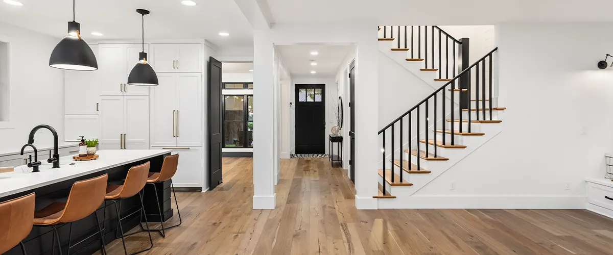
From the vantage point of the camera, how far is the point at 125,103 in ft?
16.7

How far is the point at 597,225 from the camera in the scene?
3.49 m

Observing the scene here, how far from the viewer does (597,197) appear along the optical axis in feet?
13.1

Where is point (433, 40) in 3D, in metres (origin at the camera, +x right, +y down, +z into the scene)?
(2.34, -1.61, 5.67)

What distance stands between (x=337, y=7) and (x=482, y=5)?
1.67 metres

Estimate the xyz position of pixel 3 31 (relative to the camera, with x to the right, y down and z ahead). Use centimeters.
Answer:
(-404, -128, 412)

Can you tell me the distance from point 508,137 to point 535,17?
1574 millimetres

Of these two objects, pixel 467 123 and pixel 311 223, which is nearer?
pixel 311 223

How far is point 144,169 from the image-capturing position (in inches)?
113

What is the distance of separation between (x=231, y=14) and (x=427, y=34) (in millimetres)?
3869

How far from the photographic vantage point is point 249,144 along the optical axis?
9.80 metres

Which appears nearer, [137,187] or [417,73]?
[137,187]

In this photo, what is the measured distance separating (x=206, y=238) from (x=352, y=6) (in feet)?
9.76

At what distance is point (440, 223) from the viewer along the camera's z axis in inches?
140

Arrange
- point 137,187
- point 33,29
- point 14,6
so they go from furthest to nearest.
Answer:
point 33,29 > point 14,6 > point 137,187

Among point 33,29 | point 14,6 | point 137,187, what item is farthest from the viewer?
point 33,29

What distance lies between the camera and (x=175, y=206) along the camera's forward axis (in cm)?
427

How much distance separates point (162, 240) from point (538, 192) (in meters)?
4.69

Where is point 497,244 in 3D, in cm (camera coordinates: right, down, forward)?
(183, 112, 295)

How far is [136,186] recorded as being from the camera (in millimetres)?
2766

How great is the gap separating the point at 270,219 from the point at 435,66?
420 centimetres

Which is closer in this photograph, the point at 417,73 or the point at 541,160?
the point at 541,160

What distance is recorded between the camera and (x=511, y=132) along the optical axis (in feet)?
13.7
